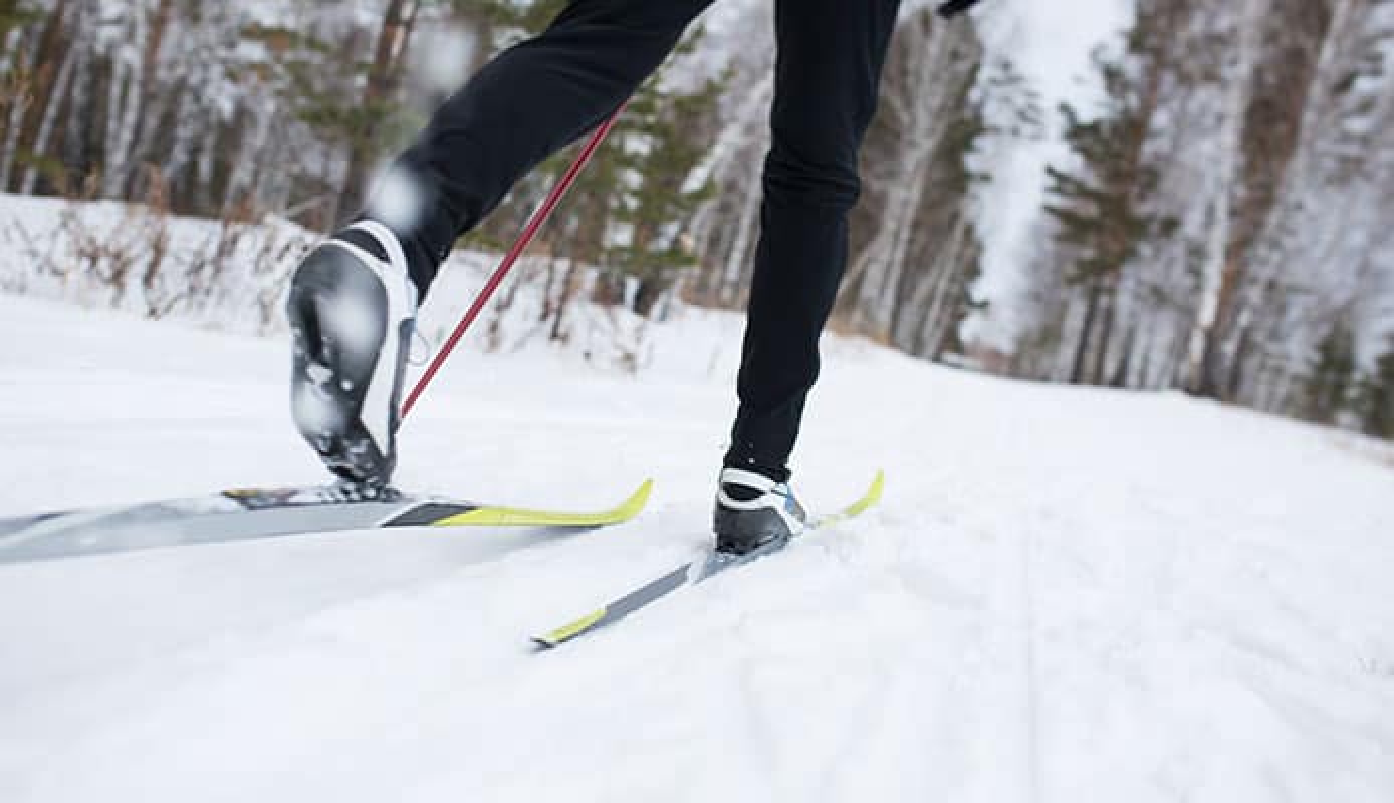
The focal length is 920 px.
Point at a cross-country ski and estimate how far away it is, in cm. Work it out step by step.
Pixel: (693, 573)
Edges: (533, 641), (882, 488)
Size in pixels = √((882 - 533)² + (641 - 488)²) = 381 px
Physical size ≈ 57.9 cm
Depth = focal length × physical size / size in pixels = 920 × 57.9 / 381 = 139.8 cm
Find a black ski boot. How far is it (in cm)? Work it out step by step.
Pixel: (352, 352)
Edges: (350, 482), (354, 223)
Size in pixels = √((354 - 350)² + (482 - 223)²) = 259 px
Physical size ≈ 31.2 cm
Depth = focal length × physical size / size in pixels = 920 × 31.2 / 259 = 110.8 cm
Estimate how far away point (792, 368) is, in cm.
160.8
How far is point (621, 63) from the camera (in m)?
1.38
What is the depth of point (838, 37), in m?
1.47
